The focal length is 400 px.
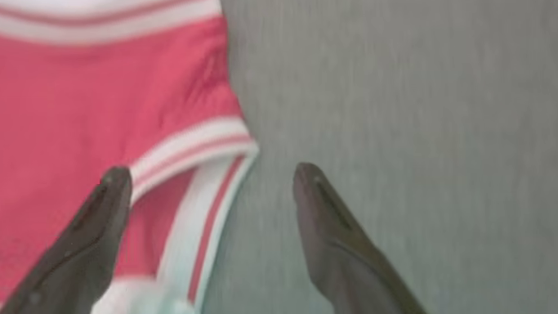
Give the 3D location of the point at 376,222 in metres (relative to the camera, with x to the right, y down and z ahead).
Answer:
(0.042, 0.029, 0.190)

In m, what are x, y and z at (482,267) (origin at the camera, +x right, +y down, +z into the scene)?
(0.085, 0.047, 0.190)

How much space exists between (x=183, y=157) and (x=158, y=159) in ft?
0.036

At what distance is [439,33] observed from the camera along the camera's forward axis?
22.3 centimetres

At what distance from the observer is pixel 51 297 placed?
64mm

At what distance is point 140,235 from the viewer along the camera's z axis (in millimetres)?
168

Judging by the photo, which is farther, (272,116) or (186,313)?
(272,116)

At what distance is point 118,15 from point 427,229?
0.589ft

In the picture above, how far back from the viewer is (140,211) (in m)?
0.171

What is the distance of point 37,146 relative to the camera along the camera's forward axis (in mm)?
178

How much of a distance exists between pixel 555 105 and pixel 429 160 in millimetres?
70

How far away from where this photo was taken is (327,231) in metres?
0.087

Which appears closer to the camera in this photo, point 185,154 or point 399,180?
point 185,154

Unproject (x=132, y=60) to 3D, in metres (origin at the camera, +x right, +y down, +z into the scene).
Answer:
(-0.074, -0.050, 0.195)

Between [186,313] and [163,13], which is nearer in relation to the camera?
[186,313]

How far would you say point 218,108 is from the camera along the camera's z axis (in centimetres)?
18.6

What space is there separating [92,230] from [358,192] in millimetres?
136

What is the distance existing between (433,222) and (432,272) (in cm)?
2.2

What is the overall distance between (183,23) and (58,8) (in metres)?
0.067

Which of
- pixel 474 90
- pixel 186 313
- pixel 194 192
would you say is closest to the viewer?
pixel 186 313

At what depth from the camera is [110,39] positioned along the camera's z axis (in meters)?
0.193

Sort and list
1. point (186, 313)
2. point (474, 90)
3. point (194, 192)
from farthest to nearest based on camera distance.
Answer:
1. point (474, 90)
2. point (194, 192)
3. point (186, 313)

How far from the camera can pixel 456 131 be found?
20.7cm
